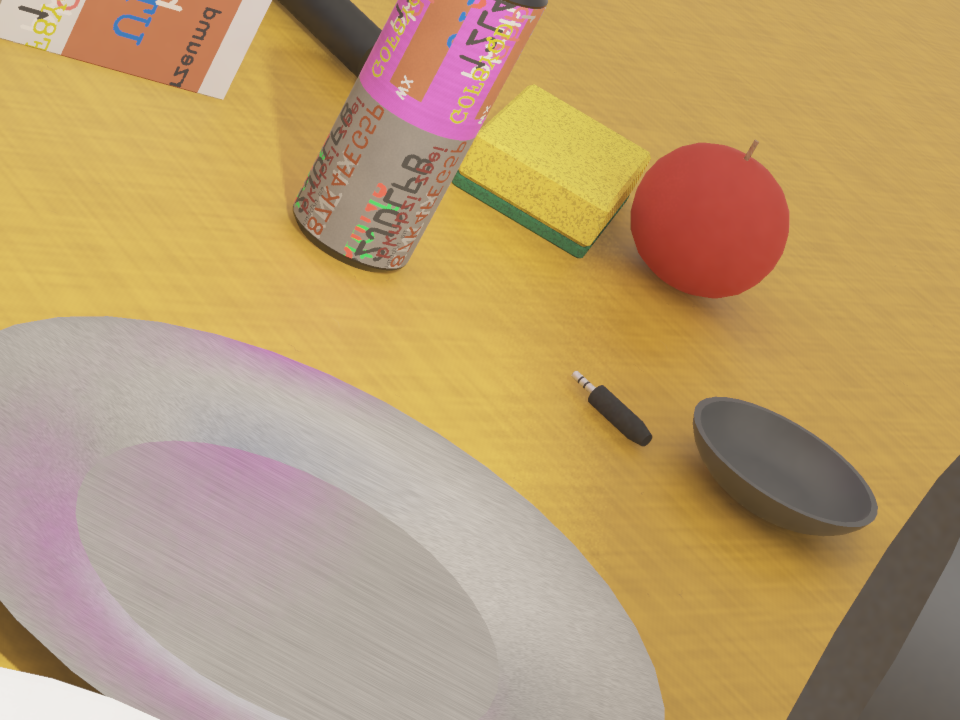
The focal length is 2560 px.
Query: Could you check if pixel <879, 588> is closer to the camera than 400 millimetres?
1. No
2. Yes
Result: 1
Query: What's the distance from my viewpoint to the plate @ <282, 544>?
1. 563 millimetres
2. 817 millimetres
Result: 2
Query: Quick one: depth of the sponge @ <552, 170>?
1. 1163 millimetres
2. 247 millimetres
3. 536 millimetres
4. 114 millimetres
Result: 1
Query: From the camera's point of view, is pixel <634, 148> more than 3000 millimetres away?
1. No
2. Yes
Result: 1
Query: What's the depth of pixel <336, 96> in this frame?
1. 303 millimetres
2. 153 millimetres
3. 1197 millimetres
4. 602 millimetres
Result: 3
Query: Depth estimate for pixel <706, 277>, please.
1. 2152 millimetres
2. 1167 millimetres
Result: 2
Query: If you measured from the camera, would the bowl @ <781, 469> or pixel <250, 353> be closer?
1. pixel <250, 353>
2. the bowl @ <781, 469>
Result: 1
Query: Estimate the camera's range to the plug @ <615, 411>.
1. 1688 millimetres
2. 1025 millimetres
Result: 2
